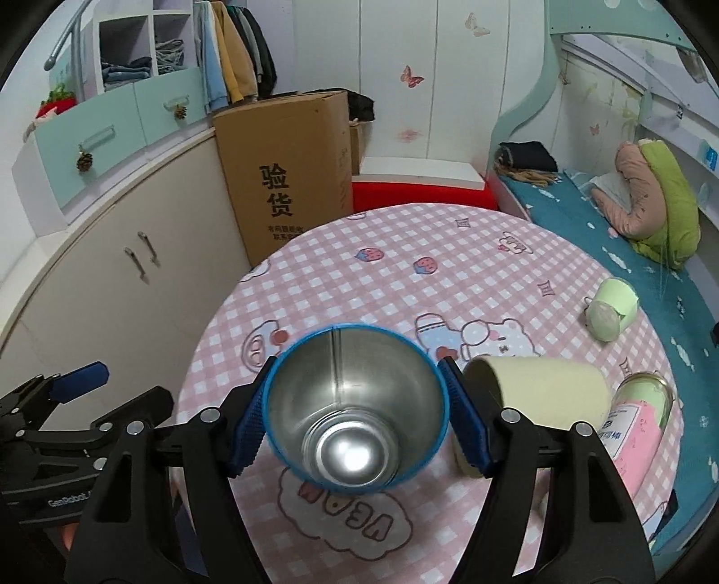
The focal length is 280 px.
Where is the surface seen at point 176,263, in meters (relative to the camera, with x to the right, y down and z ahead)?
(-0.587, -0.081, 0.739)

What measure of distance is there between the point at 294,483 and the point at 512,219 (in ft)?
1.461

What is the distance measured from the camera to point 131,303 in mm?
550

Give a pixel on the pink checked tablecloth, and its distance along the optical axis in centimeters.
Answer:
[405, 279], 29.5 centimeters

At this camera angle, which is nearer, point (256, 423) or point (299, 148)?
point (256, 423)

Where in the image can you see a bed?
(607,234)

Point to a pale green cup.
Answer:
(614, 308)

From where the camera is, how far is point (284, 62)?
1.050 meters

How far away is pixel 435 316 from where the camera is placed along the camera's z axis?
0.257m

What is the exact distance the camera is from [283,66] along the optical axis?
1067mm

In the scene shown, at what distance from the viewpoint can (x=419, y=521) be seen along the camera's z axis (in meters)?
0.131

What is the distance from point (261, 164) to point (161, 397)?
0.949 metres

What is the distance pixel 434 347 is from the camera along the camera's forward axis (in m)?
0.233

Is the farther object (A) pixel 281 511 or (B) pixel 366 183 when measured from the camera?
(B) pixel 366 183

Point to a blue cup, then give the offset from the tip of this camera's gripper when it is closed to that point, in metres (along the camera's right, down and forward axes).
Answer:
(355, 413), offset (-0.003, 0.026, 0.000)

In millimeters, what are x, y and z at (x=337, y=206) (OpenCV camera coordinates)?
(-85, -306, 990)

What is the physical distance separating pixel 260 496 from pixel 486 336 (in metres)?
0.233

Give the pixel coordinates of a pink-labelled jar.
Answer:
(638, 418)

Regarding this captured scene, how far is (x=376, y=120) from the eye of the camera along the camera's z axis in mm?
1342

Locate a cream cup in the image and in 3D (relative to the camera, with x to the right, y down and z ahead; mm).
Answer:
(539,391), at (97, 55, 118)

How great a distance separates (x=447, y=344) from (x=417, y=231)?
0.180m

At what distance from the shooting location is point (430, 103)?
123.3 centimetres

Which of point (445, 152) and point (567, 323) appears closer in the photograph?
point (567, 323)
